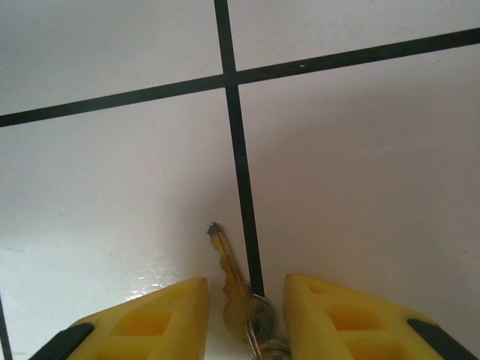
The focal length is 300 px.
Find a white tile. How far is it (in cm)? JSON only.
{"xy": [274, 31], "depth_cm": 8.4}
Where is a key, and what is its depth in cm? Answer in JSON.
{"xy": [244, 307], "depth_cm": 9.3}
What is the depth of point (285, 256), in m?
0.090
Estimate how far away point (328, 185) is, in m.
0.086
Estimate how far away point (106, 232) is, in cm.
10.0
